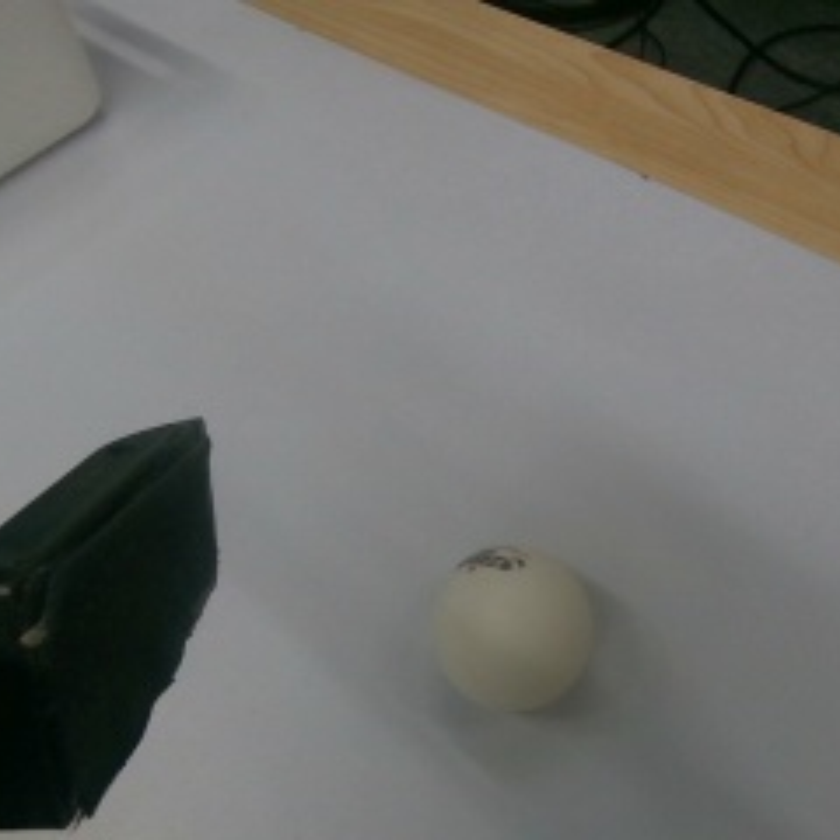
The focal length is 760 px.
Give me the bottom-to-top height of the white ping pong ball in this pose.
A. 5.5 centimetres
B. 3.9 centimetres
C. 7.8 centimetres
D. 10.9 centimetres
B
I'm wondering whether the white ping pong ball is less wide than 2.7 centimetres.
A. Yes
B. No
B
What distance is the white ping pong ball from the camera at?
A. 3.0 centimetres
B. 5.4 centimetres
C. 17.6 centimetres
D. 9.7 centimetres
C
